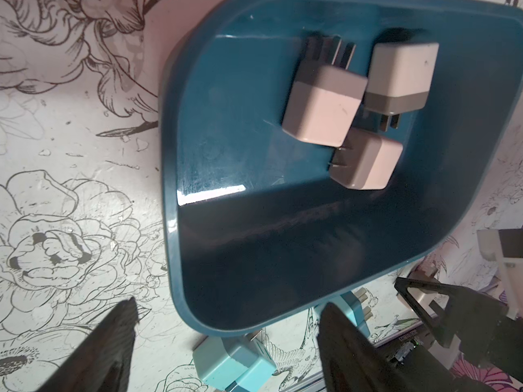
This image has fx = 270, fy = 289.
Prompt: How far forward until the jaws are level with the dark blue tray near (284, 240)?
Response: approximately 10.3 cm

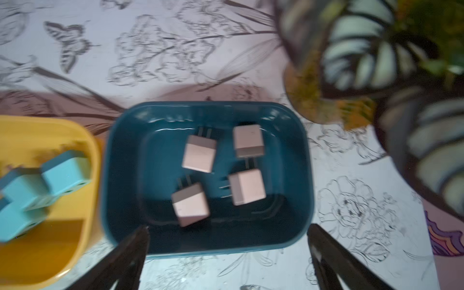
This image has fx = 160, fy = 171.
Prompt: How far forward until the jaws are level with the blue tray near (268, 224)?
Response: approximately 10.1 cm

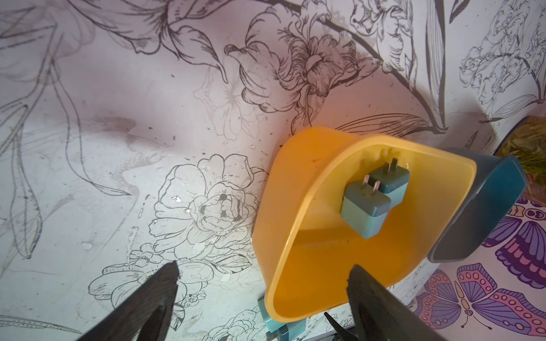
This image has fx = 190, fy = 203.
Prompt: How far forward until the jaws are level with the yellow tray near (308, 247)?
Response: approximately 10.5 cm

